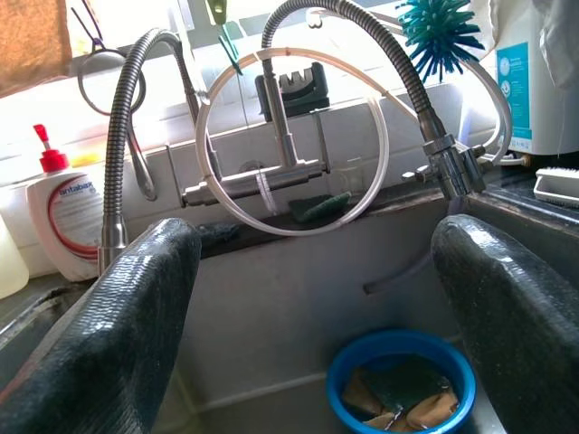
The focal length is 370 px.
Between the spot at (115, 236) and the spot at (306, 231), how far is it (cm)?
My estimate is 21.2 cm.
Between the spot at (287, 416) and the spot at (200, 341), how far is it (cm)?
My estimate is 14.4 cm.
Between the spot at (105, 26) and the spot at (496, 385), how far is it (cm)?
My estimate is 52.9 cm.
Let me know the depth of the spot at (105, 26). Use cm.
Close to 43.8 cm.
